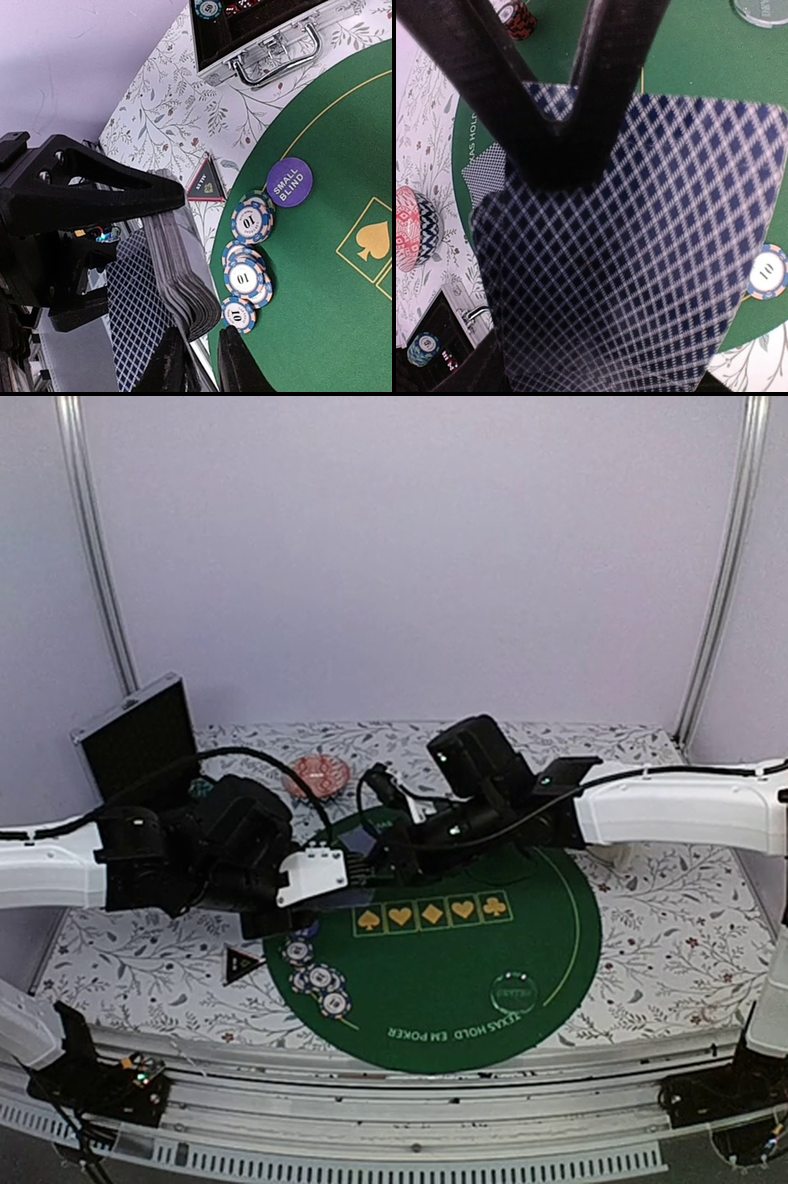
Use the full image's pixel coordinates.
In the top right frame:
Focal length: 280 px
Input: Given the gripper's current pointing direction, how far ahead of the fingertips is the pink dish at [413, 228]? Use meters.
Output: About 0.248m, forward only.
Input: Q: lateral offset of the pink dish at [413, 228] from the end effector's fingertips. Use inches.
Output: 10.2in to the left or so.
